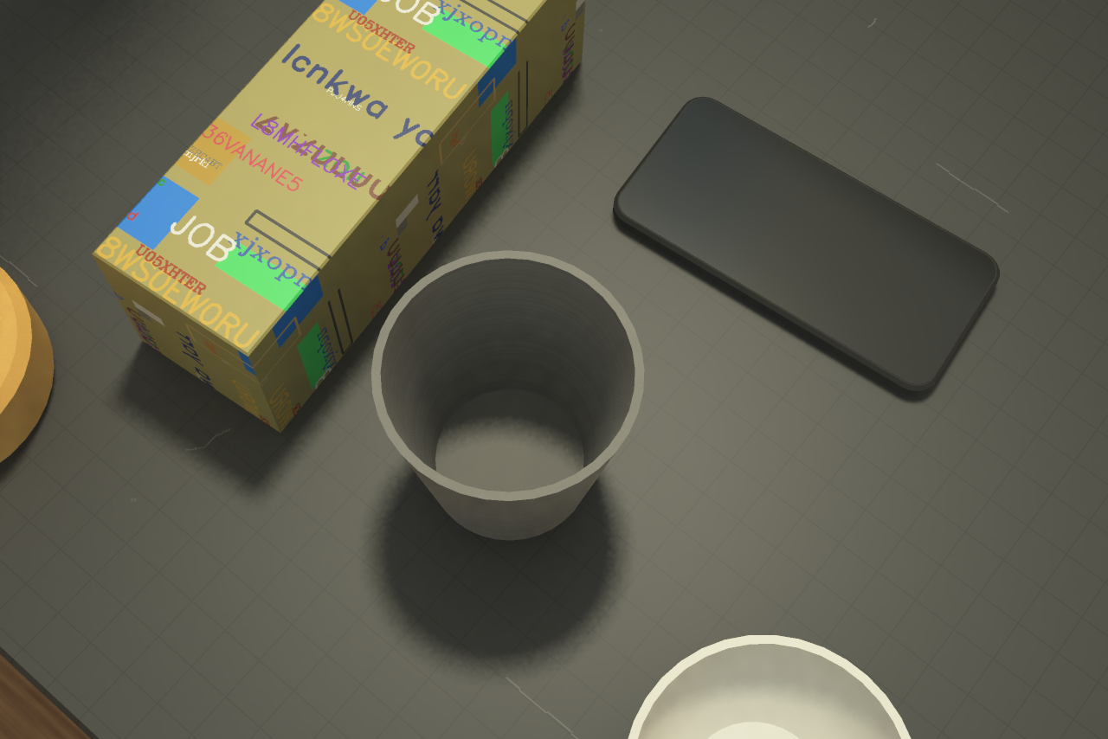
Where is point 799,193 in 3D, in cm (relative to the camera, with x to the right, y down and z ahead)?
(9.9, -7.1, 58.2)

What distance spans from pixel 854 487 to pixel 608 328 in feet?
0.412

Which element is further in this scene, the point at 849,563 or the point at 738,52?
the point at 738,52

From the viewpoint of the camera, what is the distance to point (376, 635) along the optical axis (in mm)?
515

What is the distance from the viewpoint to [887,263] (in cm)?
57.0

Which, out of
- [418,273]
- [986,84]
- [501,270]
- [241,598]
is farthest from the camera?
[986,84]

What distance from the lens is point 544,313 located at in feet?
1.653

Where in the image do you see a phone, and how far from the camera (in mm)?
[808, 244], 573 mm

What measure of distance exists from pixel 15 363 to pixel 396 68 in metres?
0.173

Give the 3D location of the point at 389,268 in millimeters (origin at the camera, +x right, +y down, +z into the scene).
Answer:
(-63, -38, 550)

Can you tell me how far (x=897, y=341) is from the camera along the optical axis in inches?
21.92

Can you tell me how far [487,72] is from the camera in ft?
1.732

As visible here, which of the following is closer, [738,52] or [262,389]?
[262,389]

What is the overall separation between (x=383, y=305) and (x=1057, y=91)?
11.82 inches

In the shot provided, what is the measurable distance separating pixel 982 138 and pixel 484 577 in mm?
279

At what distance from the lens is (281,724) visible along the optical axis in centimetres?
50.2

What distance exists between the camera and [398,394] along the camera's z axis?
1.592ft

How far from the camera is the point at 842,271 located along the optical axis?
0.569m
